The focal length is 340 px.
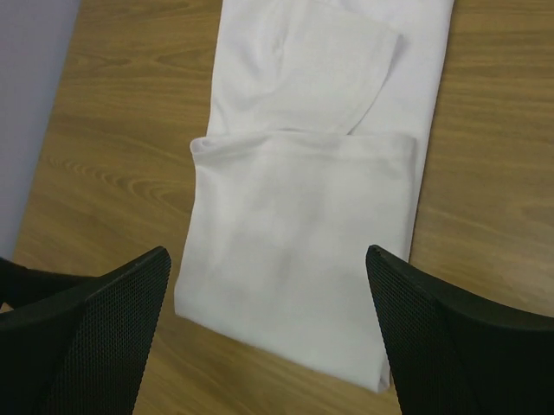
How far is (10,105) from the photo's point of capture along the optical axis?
0.554 meters

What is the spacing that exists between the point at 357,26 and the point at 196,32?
207 millimetres

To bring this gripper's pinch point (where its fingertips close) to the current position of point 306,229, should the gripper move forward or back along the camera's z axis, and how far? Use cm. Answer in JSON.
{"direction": "forward", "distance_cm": 15.7}

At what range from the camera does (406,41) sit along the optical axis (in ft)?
0.922

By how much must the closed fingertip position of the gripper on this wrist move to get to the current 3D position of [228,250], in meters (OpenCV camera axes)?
(-0.046, 0.022, 0.196)

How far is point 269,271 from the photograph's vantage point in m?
0.319

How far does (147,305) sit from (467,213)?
224 mm

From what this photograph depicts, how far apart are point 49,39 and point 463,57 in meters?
0.643

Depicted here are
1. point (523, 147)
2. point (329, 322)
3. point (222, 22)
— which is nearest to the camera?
point (523, 147)

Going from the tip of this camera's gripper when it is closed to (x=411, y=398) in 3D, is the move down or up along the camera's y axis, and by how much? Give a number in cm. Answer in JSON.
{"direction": "down", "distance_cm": 3.6}

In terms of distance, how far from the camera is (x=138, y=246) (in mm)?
412

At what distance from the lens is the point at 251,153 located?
343 millimetres

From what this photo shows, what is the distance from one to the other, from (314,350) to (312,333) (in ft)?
0.047

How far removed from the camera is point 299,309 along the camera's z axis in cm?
30.0

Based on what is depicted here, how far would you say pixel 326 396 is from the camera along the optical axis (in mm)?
280

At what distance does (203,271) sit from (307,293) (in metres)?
0.120

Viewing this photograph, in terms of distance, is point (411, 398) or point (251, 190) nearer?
point (411, 398)

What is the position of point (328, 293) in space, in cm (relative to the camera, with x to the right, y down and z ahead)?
(4.2, 7.2, 28.9)

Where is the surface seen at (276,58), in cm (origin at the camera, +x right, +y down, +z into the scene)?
(-0.3, -15.3, 34.4)

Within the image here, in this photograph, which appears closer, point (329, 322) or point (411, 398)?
point (411, 398)

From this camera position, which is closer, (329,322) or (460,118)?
(460,118)

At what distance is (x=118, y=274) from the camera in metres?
0.109

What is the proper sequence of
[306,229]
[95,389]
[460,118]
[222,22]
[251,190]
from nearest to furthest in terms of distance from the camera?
[95,389], [460,118], [306,229], [251,190], [222,22]

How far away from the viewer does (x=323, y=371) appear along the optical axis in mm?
282

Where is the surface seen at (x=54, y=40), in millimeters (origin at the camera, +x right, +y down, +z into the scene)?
(-387, -292, 579)

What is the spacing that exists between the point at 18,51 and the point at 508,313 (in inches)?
28.48

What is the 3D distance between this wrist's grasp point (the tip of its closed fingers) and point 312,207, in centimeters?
16.2
